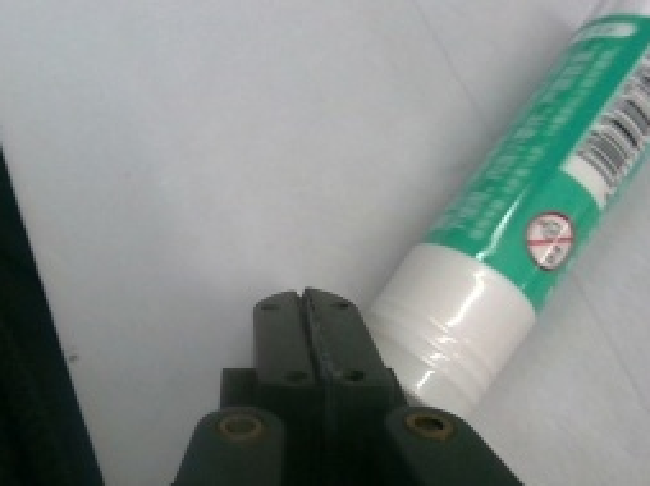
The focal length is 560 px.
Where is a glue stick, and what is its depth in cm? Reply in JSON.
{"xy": [451, 313], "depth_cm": 9.3}
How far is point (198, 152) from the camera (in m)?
0.132
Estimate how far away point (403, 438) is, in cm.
6.8
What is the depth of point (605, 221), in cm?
11.7
